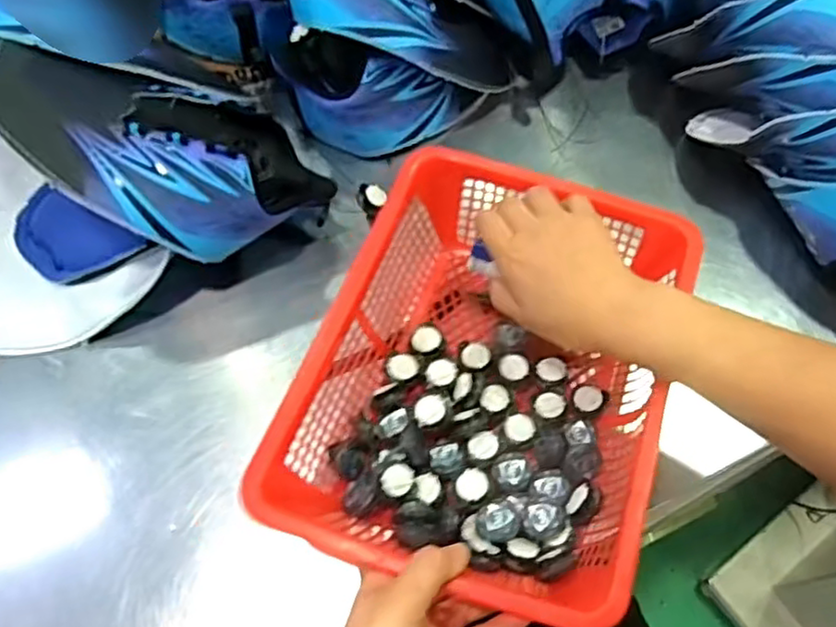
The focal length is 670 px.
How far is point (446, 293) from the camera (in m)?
0.42
